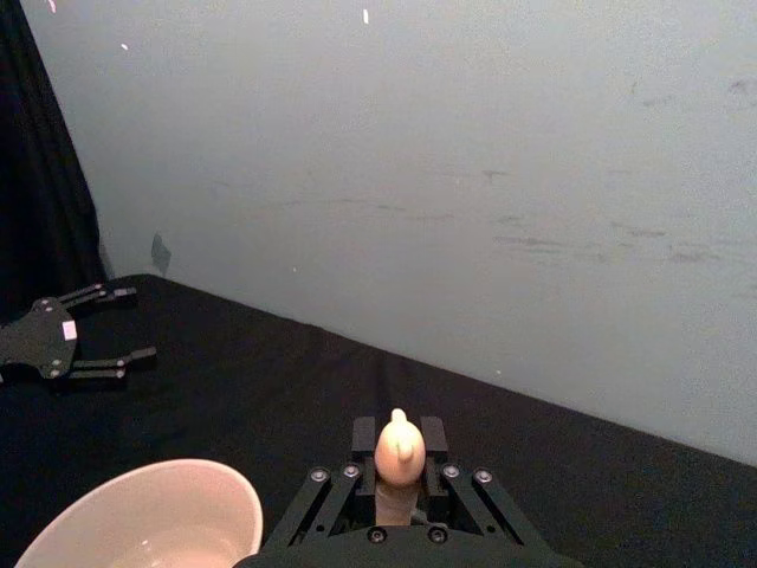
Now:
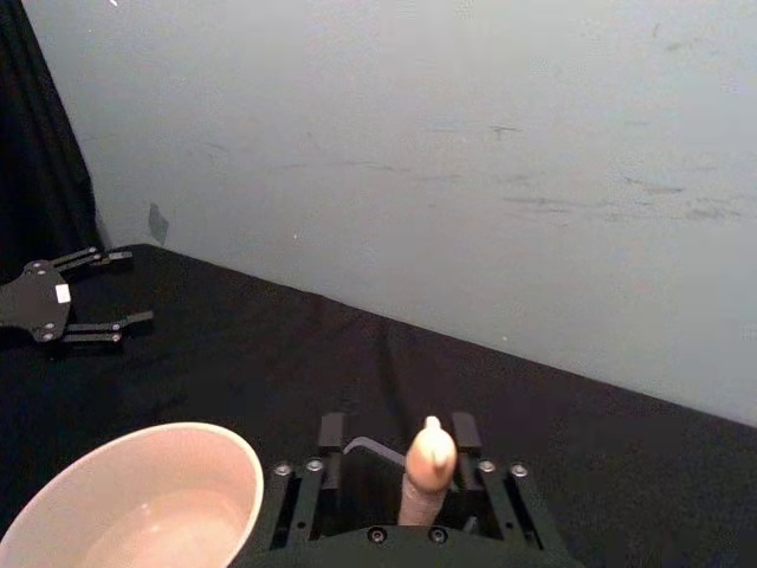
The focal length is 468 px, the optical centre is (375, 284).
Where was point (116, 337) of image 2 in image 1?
[120, 373]
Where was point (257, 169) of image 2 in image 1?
[258, 205]
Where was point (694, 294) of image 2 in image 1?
[679, 332]
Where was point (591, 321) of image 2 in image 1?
[582, 356]
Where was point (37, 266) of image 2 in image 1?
[45, 303]
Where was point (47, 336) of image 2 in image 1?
[54, 373]
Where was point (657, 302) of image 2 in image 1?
[643, 339]
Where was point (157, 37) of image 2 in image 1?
[164, 79]
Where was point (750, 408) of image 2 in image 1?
[737, 443]
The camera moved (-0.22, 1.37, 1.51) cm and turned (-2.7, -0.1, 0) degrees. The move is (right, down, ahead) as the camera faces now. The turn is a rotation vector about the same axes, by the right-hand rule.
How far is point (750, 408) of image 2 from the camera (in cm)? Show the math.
Same point in image 1: (737, 443)
Lens distortion: small
Without the rotation = (737, 443) rotated by (2.7, 0.1, 0) degrees = (733, 419)
Shift in x = 733 − 750 = -17 px
Pixels from centre = 733 − 375 = 358 px
Depth = (focal length × move right − pixels from centre × move ahead) / shift = (468 × (-0.22) − 358 × 1.51) / (-17) = (-102.96 − 540.58) / (-17) = -643.54 / (-17) = 37.9 cm
